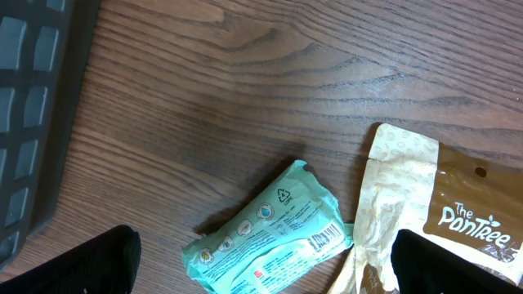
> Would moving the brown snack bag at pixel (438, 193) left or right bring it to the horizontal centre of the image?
left
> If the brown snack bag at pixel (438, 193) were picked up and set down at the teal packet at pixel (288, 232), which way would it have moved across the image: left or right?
left
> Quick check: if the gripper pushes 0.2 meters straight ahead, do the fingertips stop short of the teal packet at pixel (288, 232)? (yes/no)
No
